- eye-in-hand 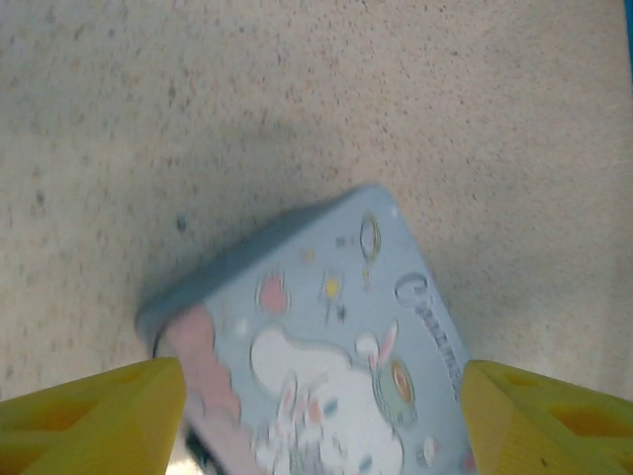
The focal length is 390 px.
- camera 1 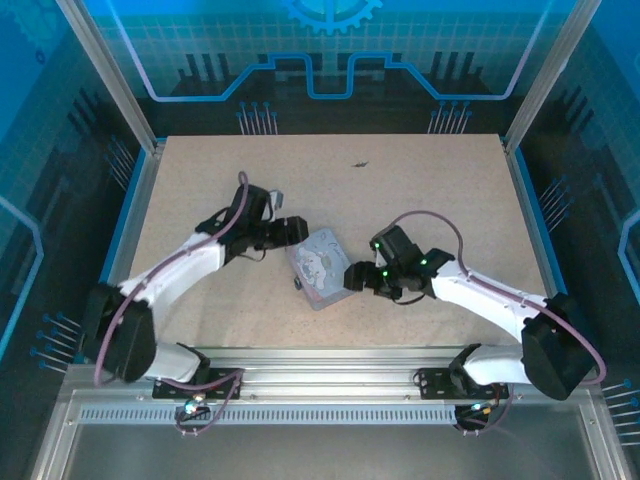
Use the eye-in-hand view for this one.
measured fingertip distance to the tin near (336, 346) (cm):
7.7
